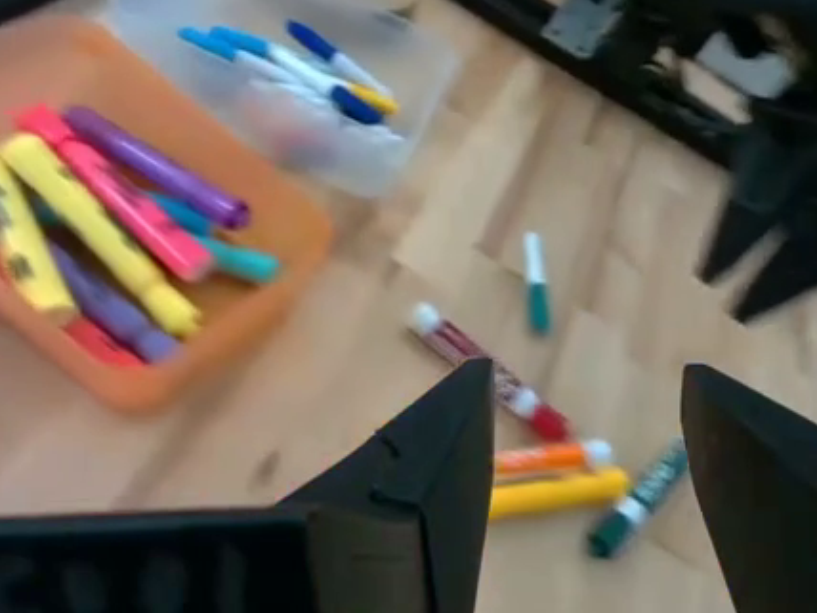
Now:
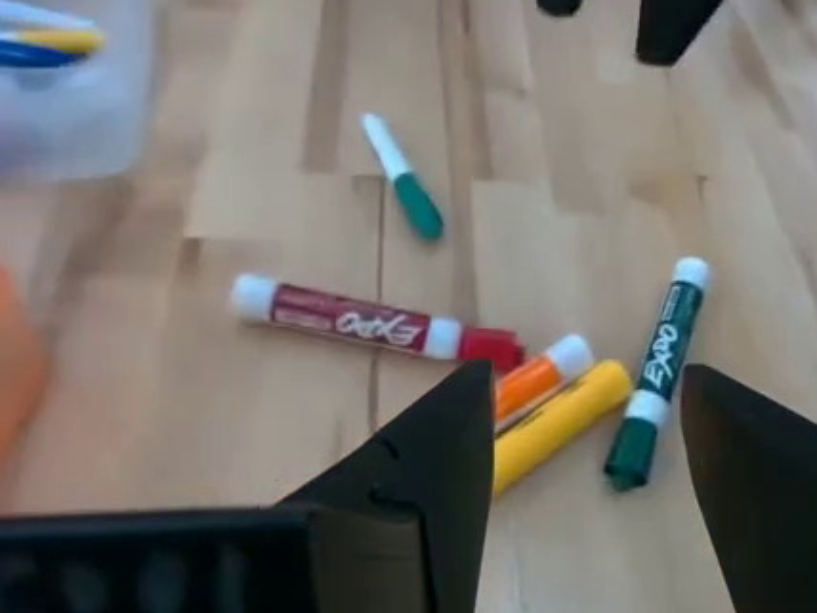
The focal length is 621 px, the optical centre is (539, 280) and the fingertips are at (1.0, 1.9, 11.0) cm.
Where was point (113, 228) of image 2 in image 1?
[355, 233]
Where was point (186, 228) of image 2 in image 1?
[394, 252]
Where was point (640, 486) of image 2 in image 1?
[609, 559]
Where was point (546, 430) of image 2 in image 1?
[560, 492]
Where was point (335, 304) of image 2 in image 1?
[470, 348]
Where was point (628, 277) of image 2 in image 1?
[651, 420]
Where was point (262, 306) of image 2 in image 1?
[427, 328]
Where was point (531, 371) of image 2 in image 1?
[567, 450]
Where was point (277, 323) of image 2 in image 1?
[432, 344]
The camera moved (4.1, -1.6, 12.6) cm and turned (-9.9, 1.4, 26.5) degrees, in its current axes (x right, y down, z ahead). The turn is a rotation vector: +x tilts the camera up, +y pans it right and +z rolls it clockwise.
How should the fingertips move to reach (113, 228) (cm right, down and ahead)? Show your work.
In image 1: (355, 233)
Lens distortion: small
Without the rotation = (355, 233) rotated by (9.9, -1.4, -26.5) degrees = (309, 220)
Shift in x = 309 − 113 = 196 px
Pixels from centre = 309 − 539 = -230 px
Depth = (focal length × move right − pixels from centre × move ahead) ÷ shift = (621 × 4.1 − (-230) × 12.6) ÷ 196 = (2546.1 − (-2898)) ÷ 196 = 5444.1 ÷ 196 = 27.8 cm
Right of the camera ≈ -19.4 cm
Down from the camera ≈ -2.4 cm
From the fingertips = (right, down, depth) − fingertips = (-19.4, -2.4, 27.8) − (1.0, 1.9, 11.0) = (-20.4, -4.3, 16.8) cm
Between the fingers? no
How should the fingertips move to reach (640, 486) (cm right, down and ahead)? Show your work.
In image 1: (609, 559)
Lens distortion: small
Without the rotation = (609, 559) rotated by (9.9, -1.4, -26.5) degrees = (678, 388)
Shift in y = 388 − 486 = -98 px
Pixels from centre = 388 − 280 = 108 px
Depth = (focal length × move down − pixels from centre × move ahead) ÷ shift = (621 × (-1.6) − 108 × 12.6) ÷ (-98) = (-993.6 − 1360.8) ÷ (-98) = -2354.4 ÷ (-98) = 24.0 cm
Right of the camera = (x − centre x) × depth ÷ focal length = (640 − 539) × 24.0 ÷ 621 = 3.9 cm
Down from the camera = (y − centre y) × depth ÷ focal length = (486 − 280) × 24.0 ÷ 621 = 8.0 cm
From the fingertips = (right, down, depth) − fingertips = (3.9, 8.0, 24.0) − (1.0, 1.9, 11.0) = (2.9, 6.1, 13.0) cm
Between the fingers? no
